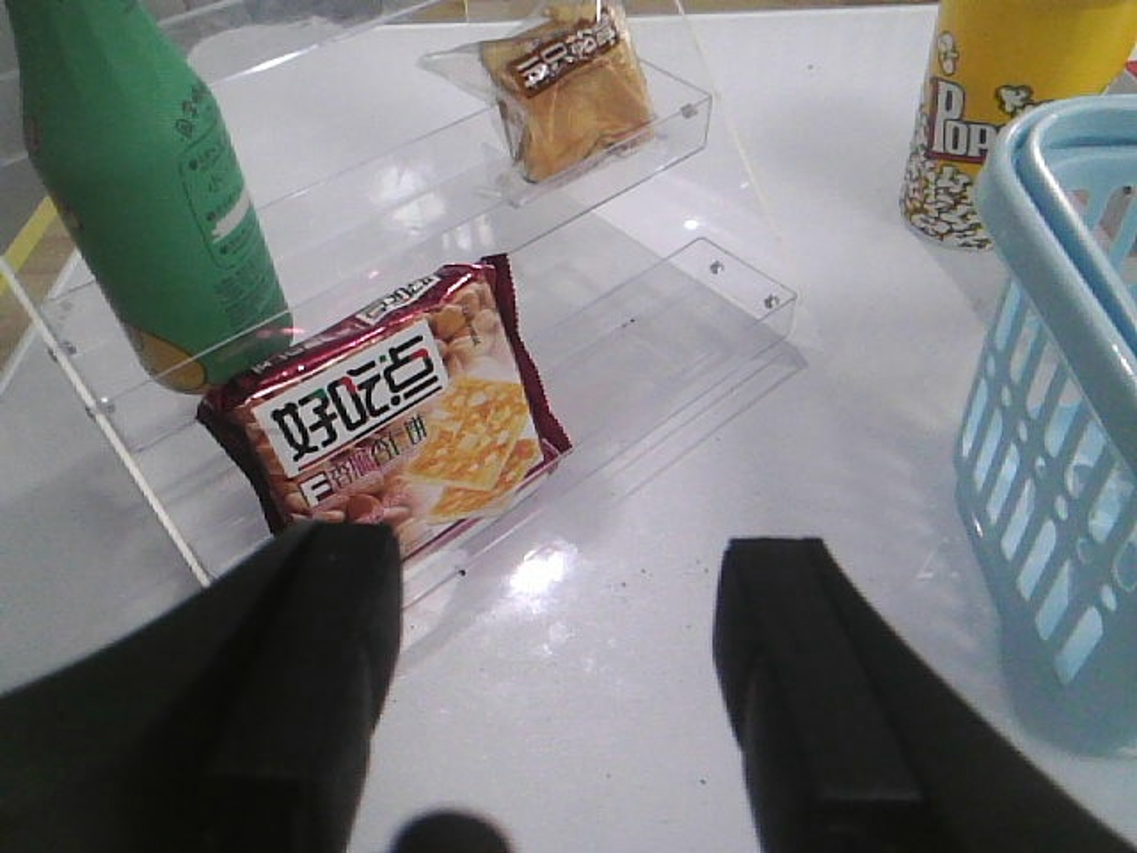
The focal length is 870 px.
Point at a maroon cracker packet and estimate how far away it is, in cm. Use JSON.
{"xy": [409, 418], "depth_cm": 37.9}
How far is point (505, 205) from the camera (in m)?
0.427
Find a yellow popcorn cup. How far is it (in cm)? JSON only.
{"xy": [1004, 57], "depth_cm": 48.4}
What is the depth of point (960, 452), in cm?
43.6
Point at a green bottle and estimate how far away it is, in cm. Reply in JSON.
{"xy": [128, 143], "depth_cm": 29.3}
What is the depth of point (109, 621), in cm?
41.8
